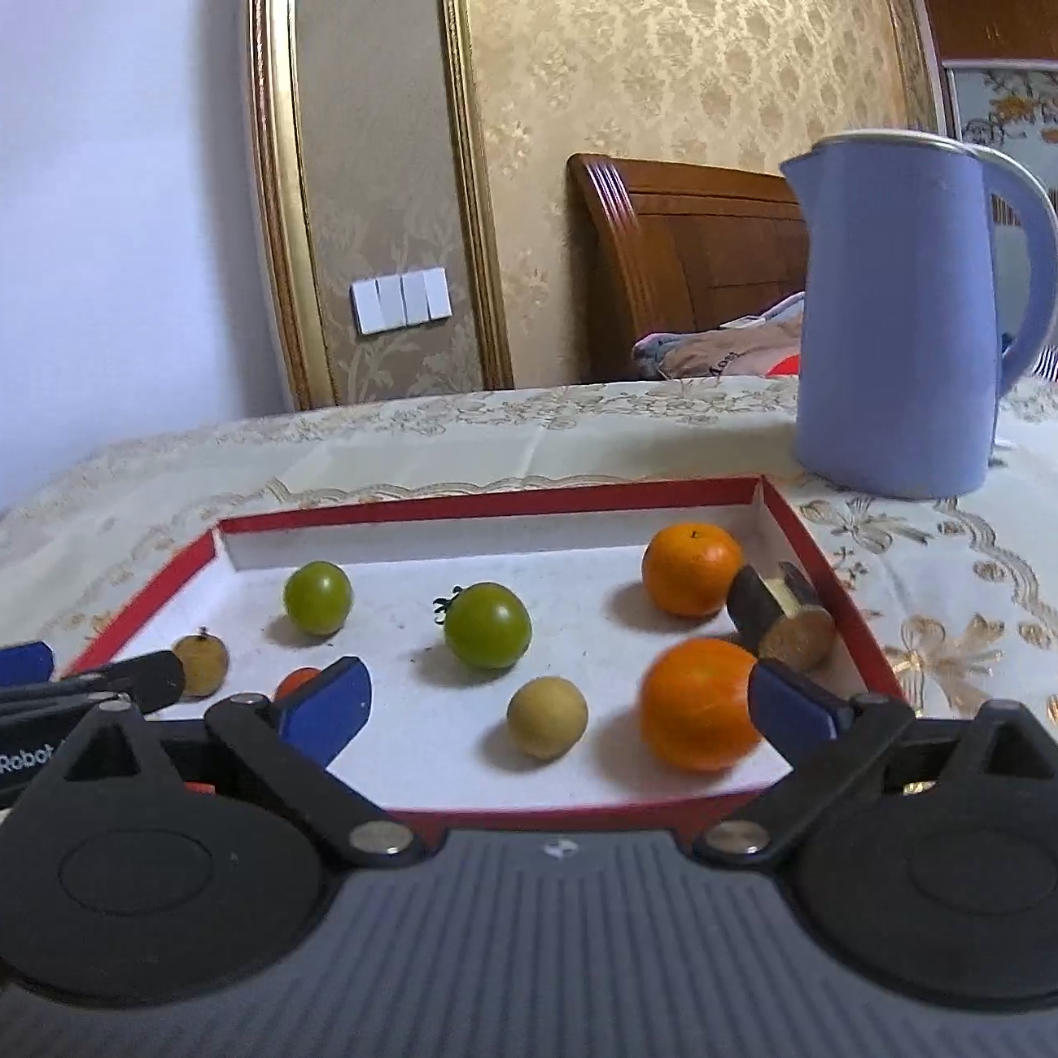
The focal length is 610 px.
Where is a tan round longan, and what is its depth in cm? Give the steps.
Location: (546, 717)
Endpoints: (516, 746), (578, 687)
Apparent size = √((578 − 516)² + (746 − 687)²) = 86 px
Real size ≈ 2.8 cm
Depth = focal length × real size ÷ apparent size = 610 × 2.8 ÷ 86 = 19.9 cm
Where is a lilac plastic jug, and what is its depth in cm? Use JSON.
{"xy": [894, 326], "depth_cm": 31.3}
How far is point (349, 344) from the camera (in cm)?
94.0
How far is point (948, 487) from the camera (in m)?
0.332
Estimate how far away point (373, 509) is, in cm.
31.9
